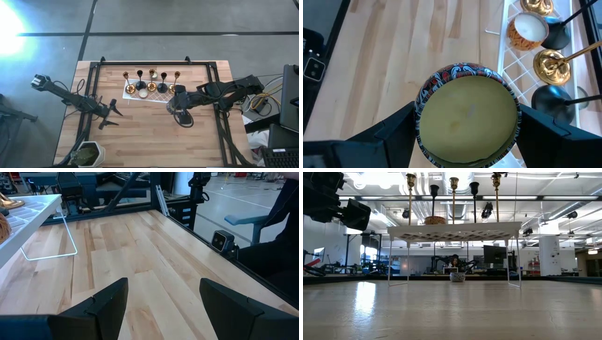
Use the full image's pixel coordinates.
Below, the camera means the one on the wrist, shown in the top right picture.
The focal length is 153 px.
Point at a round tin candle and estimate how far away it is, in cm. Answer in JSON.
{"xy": [467, 114], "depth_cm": 9.4}
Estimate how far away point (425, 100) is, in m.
0.083
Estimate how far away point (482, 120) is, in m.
0.095
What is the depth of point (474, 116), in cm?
9.4
